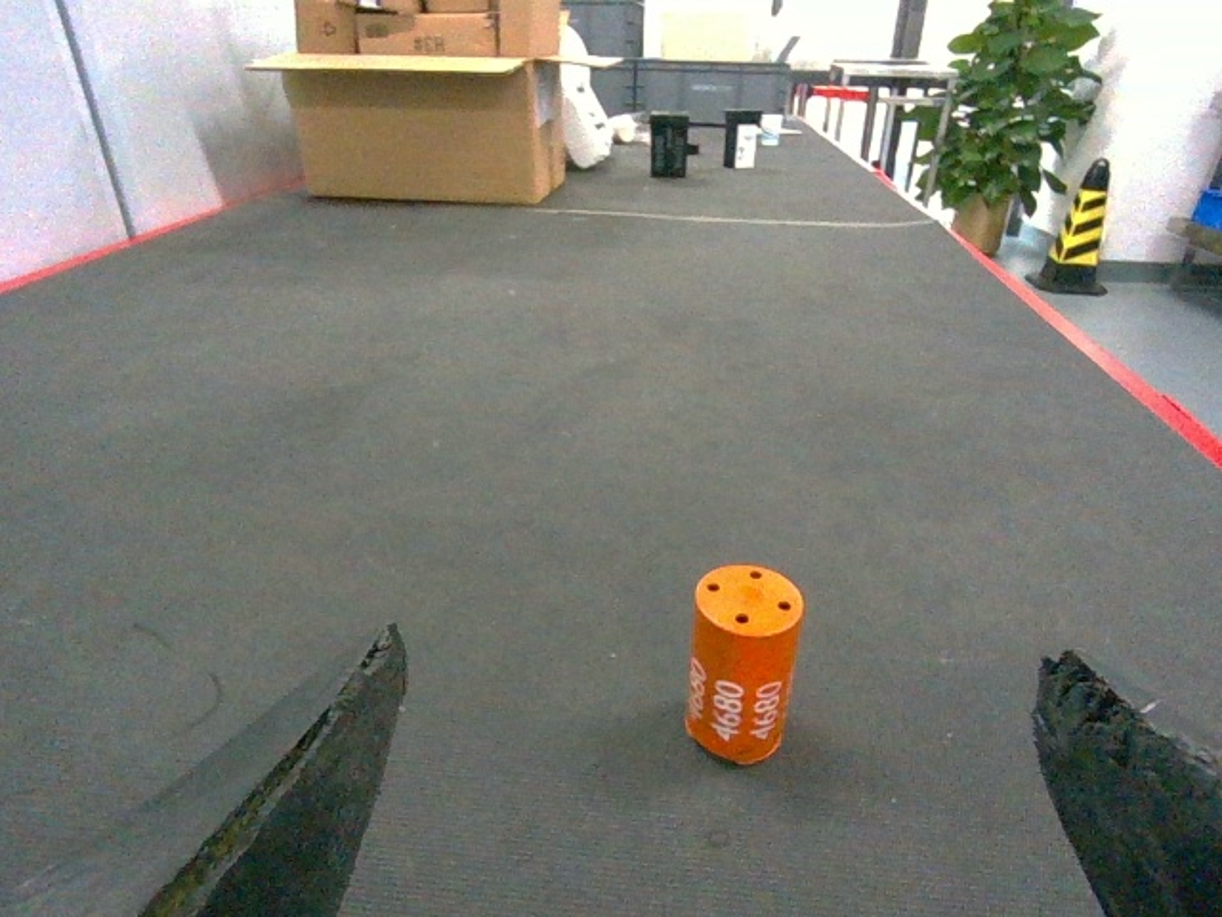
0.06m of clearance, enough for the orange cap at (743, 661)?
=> Yes.
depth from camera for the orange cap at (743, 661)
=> 31cm.
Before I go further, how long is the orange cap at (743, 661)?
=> 9cm.
